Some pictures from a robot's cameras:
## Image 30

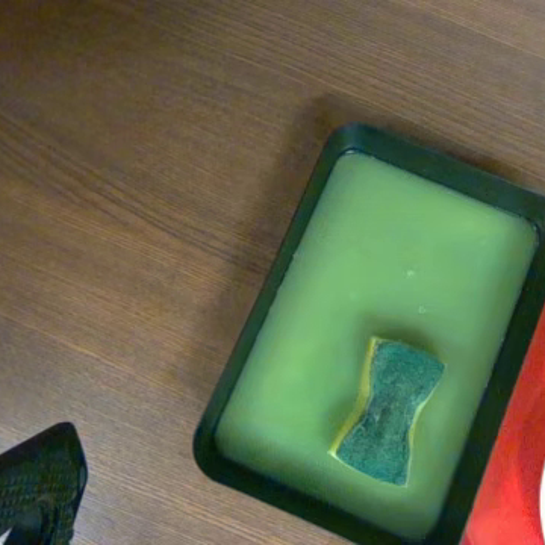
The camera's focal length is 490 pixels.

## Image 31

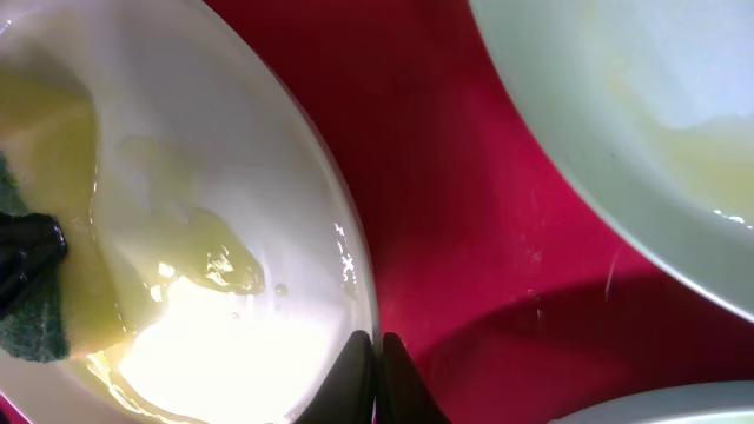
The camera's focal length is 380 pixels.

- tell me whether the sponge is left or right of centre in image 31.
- Left.
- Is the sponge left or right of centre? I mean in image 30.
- Right.
